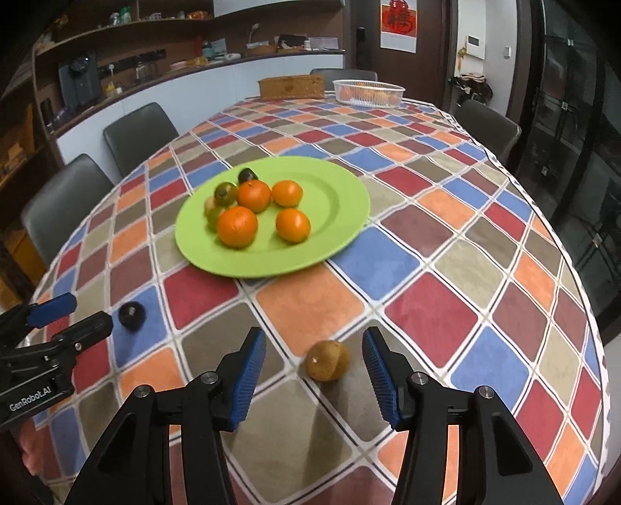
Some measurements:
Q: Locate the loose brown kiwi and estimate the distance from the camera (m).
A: column 327, row 360, 0.135 m
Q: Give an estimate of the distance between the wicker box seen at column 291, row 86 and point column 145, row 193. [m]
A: 0.702
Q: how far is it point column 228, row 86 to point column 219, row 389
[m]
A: 2.041
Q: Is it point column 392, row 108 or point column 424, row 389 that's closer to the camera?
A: point column 424, row 389
